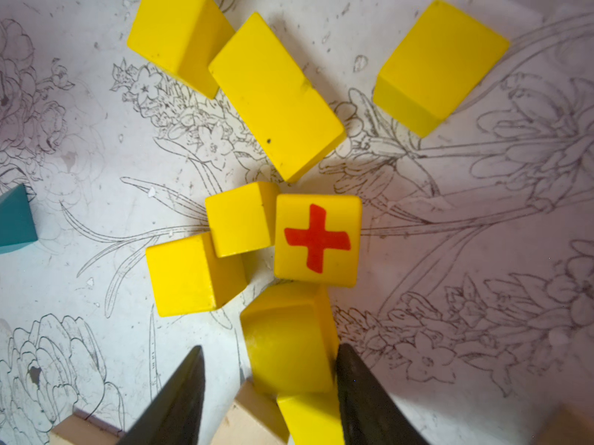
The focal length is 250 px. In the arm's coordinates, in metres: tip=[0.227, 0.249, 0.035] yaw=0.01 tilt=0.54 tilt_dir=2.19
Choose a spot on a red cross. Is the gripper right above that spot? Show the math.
Red cross: at (317, 238)
Going straight down, the gripper lands at: (271, 360)
Offset right in the picture ≈ 0.017 m
Offset up in the picture ≈ 0.045 m
Picture right, in the arm's axes = (cos(yaw), sin(yaw)) = (cos(0.01), sin(0.01)) = (1.000, 0.010)
Picture up, in the arm's axes = (-sin(yaw), cos(yaw)) = (-0.010, 1.000)
Move = offset right × picture right + offset up × picture up = 0.017 × (1.000, 0.010) + 0.045 × (-0.010, 1.000) = (0.017, 0.045) m
New position = tip + move = (0.227, 0.249) + (0.017, 0.045) = (0.244, 0.294) m
Length of the move = √(0.017² + 0.045²) = 0.048 m
Lined up (within 0.02 m)? 0.048 ≥ 0.02, so no
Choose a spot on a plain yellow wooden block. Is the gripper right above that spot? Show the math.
Plain yellow wooden block: at (297, 128)
Going straight down, the gripper lands at: (271, 360)
Offset right in the picture ≈ 0.007 m
Offset up in the picture ≈ 0.084 m
Picture right, in the arm's axes = (cos(yaw), sin(yaw)) = (cos(0.01), sin(0.01)) = (1.000, 0.010)
Picture up, in the arm's axes = (-sin(yaw), cos(yaw)) = (-0.010, 1.000)
Move = offset right × picture right + offset up × picture up = 0.007 × (1.000, 0.010) + 0.084 × (-0.010, 1.000) = (0.006, 0.084) m
New position = tip + move = (0.227, 0.249) + (0.006, 0.084) = (0.233, 0.333) m
Length of the move = √(0.006² + 0.084²) = 0.084 m
Lined up (within 0.02 m)? 0.084 ≥ 0.02, so no
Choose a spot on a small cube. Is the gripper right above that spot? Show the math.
Small cube: at (450, 50)
Going straight down, the gripper lands at: (271, 360)
Offset right in the picture ≈ 0.055 m
Offset up in the picture ≈ 0.098 m
Picture right, in the arm's axes = (cos(yaw), sin(yaw)) = (cos(0.01), sin(0.01)) = (1.000, 0.010)
Picture up, in the arm's axes = (-sin(yaw), cos(yaw)) = (-0.010, 1.000)
Move = offset right × picture right + offset up × picture up = 0.055 × (1.000, 0.010) + 0.098 × (-0.010, 1.000) = (0.054, 0.099) m
New position = tip + move = (0.227, 0.249) + (0.054, 0.099) = (0.281, 0.348) m
Length of the move = √(0.054² + 0.099²) = 0.113 m
Lined up (within 0.02 m)? 0.113 ≥ 0.02, so no
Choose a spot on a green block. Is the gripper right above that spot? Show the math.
Green block: at (2, 230)
Going straight down, the gripper lands at: (271, 360)
Offset right in the picture ≈ -0.187 m
Offset up in the picture ≈ 0.040 m
Picture right, in the arm's axes = (cos(yaw), sin(yaw)) = (cos(0.01), sin(0.01)) = (1.000, 0.010)
Picture up, in the arm's axes = (-sin(yaw), cos(yaw)) = (-0.010, 1.000)
Move = offset right × picture right + offset up × picture up = -0.187 × (1.000, 0.010) + 0.040 × (-0.010, 1.000) = (-0.187, 0.038) m
New position = tip + move = (0.227, 0.249) + (-0.187, 0.038) = (0.040, 0.287) m
Length of the move = √((-0.187)² + 0.038²) = 0.191 m
Lined up (within 0.02 m)? 0.191 ≥ 0.02, so no
